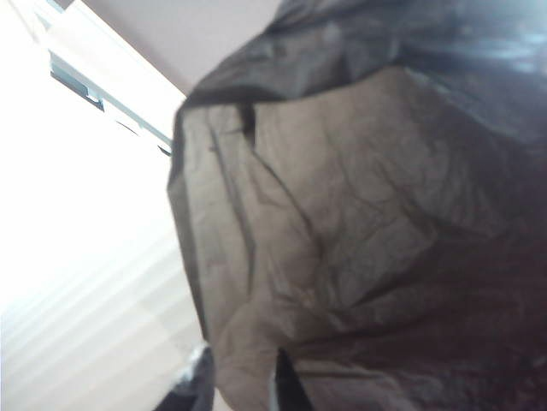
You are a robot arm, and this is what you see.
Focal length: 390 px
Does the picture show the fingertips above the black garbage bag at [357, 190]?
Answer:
No.
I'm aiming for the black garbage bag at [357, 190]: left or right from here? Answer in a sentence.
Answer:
To bring the tool in line with the black garbage bag at [357, 190], nudge it right.
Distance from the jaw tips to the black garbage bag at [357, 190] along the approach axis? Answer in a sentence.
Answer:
The fingertips would come level with the black garbage bag at [357, 190] after a forward move of 2.5 cm.
